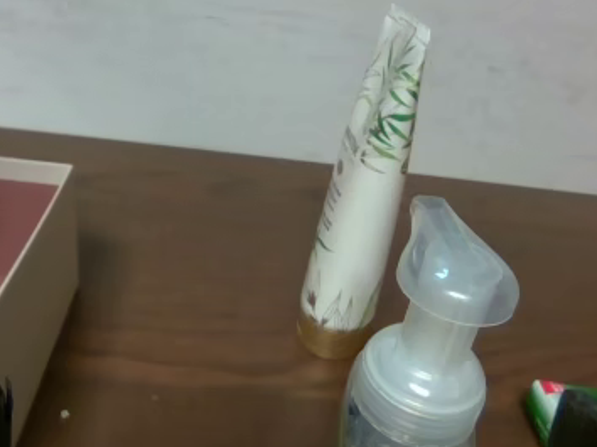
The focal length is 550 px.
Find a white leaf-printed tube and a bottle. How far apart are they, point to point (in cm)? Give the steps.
White leaf-printed tube: at (341, 289), depth ≈ 32.7 cm
Bottle: at (415, 383), depth ≈ 16.6 cm
Difference in the image plane ≈ 1.2 cm
Depth difference = 32.7 - 16.6 = 16.1 cm
Total distance = √(difference in the image plane² + depth difference²) = √(1.2² + 16.1²) = 16.1 cm
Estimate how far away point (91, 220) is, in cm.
45.8
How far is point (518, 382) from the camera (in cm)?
36.0
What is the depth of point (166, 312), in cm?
37.0
